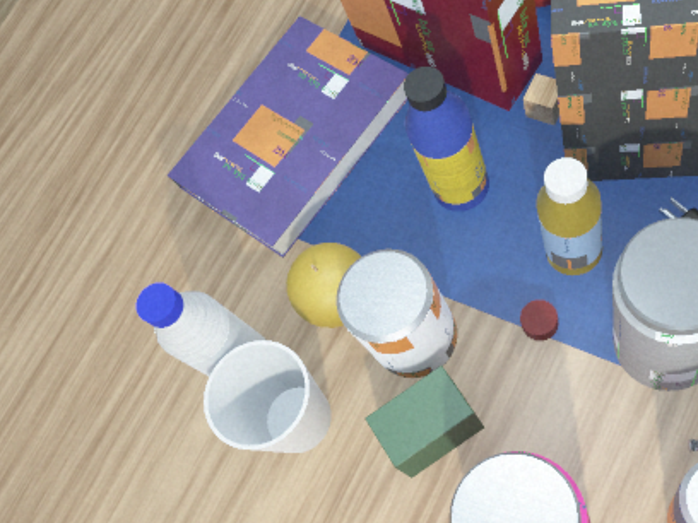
the cap at [539, 320] vs the surface at [539, 14] closest: cap at [539, 320]
real distance the cap at [539, 320] to the block at [425, 423] (centimetres): 13.0
true distance the surface at [250, 238] to the bottle at [445, 141] (centimetres): 23.9
farther of the block at [425, 423] and the surface at [353, 99]: surface at [353, 99]
